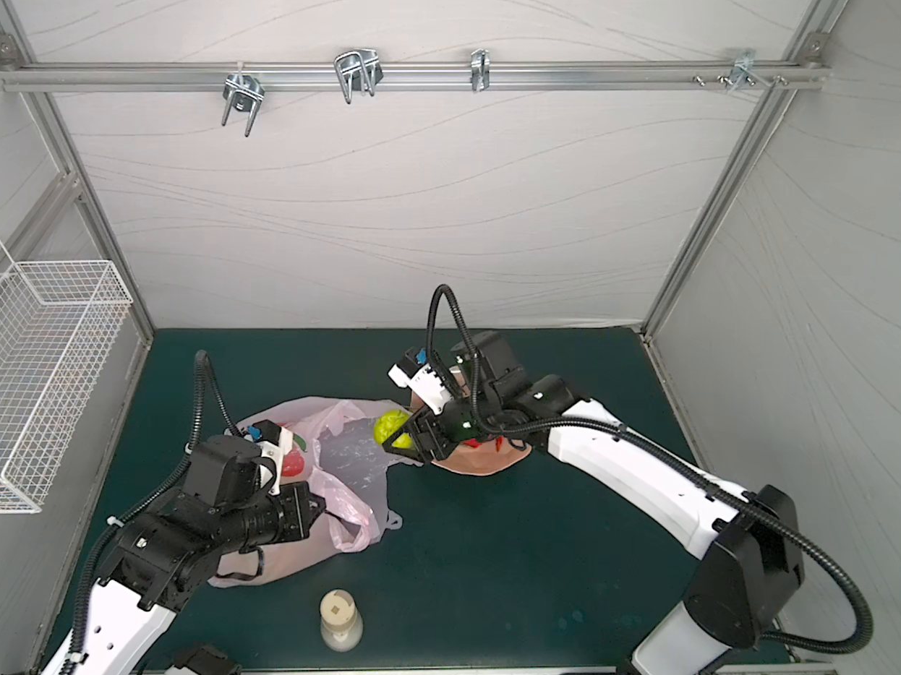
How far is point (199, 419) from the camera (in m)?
0.525
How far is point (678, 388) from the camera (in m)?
1.196
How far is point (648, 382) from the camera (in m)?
1.172
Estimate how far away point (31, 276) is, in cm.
79.1
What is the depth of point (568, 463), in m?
0.582
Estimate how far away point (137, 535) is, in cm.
48.0
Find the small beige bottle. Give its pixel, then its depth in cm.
(341, 629), 74.6 cm
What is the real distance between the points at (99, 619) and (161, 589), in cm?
5.4
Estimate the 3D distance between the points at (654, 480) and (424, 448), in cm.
28.5
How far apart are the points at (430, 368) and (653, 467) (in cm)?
30.2
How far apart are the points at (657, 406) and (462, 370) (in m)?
0.692
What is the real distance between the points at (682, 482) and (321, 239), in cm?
81.9
